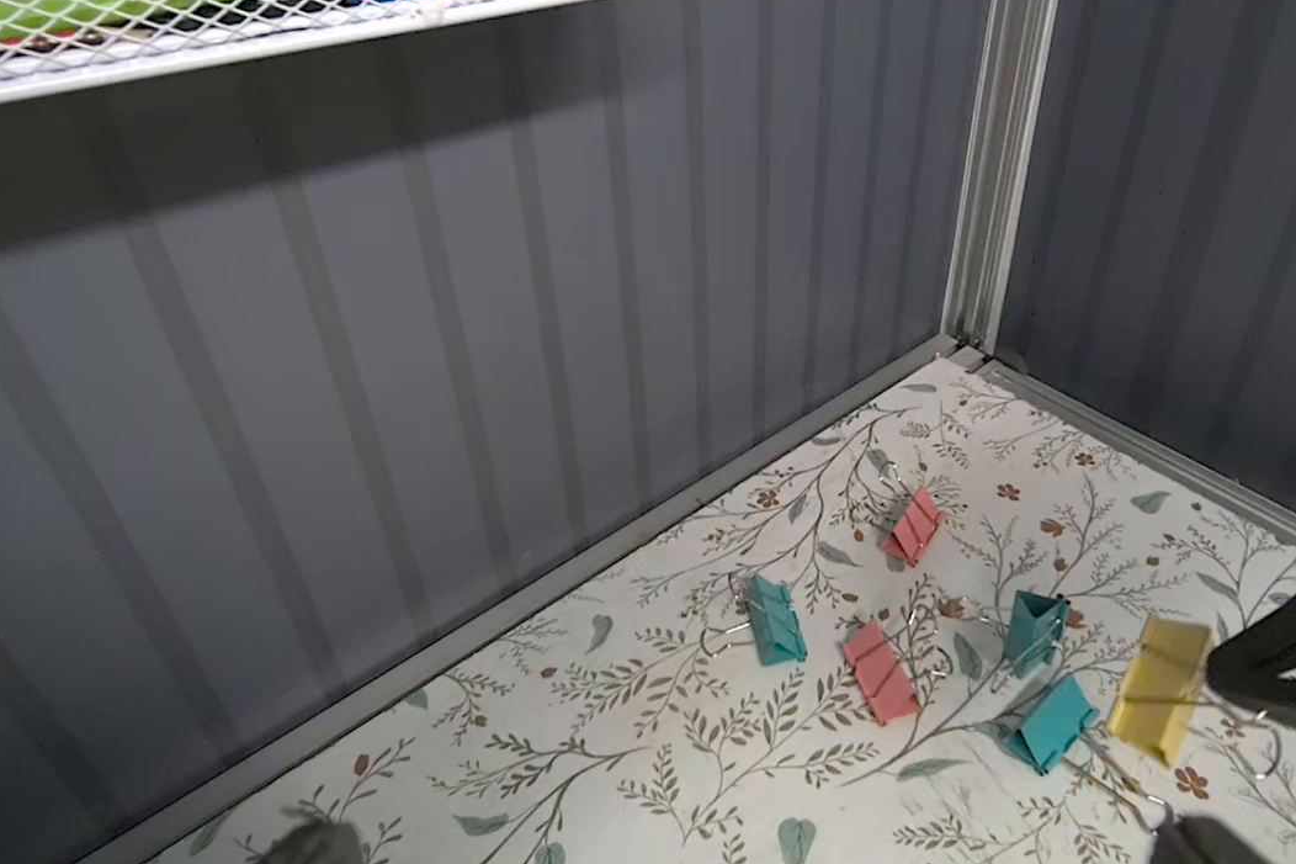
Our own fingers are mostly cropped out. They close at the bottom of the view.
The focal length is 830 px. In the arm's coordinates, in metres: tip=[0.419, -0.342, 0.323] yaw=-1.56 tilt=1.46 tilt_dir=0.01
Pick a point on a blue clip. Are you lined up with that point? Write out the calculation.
Blue clip: at (1061, 717)
Spot straight below the gripper: below the picture
Offset right in the picture ≈ 0.156 m
Offset up in the picture ≈ 0.228 m
Picture right, in the arm's axes = (cos(yaw), sin(yaw)) = (cos(-1.56), sin(-1.56)) = (0.011, -1.000)
Picture up, in the arm's axes = (-sin(yaw), cos(yaw)) = (1.000, 0.011)
Move = offset right * picture right + offset up * picture up = 0.156 * (0.011, -1.000) + 0.228 * (1.000, 0.011) = (0.230, -0.153) m
Target = tip + move = (0.419, -0.342) + (0.230, -0.153) = (0.649, -0.495) m
Distance to move = sqrt(0.230^2 + (-0.153)^2) = 0.276 m
Lined up (within 0.02 m)? 0.276 >= 0.02, so no
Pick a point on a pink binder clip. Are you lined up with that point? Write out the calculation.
Pink binder clip: at (872, 656)
Spot straight below the gripper: below the picture
Offset right in the picture ≈ 0.061 m
Offset up in the picture ≈ 0.270 m
Picture right, in the arm's axes = (cos(yaw), sin(yaw)) = (cos(-1.56), sin(-1.56)) = (0.011, -1.000)
Picture up, in the arm's axes = (-sin(yaw), cos(yaw)) = (1.000, 0.011)
Move = offset right * picture right + offset up * picture up = 0.061 * (0.011, -1.000) + 0.270 * (1.000, 0.011) = (0.271, -0.058) m
Target = tip + move = (0.419, -0.342) + (0.271, -0.058) = (0.690, -0.400) m
Distance to move = sqrt(0.271^2 + (-0.058)^2) = 0.277 m
Lined up (within 0.02 m)? 0.277 >= 0.02, so no
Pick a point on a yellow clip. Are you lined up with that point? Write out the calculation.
Yellow clip: at (1168, 672)
Spot straight below the gripper: below the picture
Offset right in the picture ≈ 0.161 m
Offset up in the picture ≈ 0.166 m
Picture right, in the arm's axes = (cos(yaw), sin(yaw)) = (cos(-1.56), sin(-1.56)) = (0.011, -1.000)
Picture up, in the arm's axes = (-sin(yaw), cos(yaw)) = (1.000, 0.011)
Move = offset right * picture right + offset up * picture up = 0.161 * (0.011, -1.000) + 0.166 * (1.000, 0.011) = (0.168, -0.159) m
Target = tip + move = (0.419, -0.342) + (0.168, -0.159) = (0.587, -0.501) m
Distance to move = sqrt(0.168^2 + (-0.159)^2) = 0.231 m
Lined up (within 0.02 m)? 0.231 >= 0.02, so no
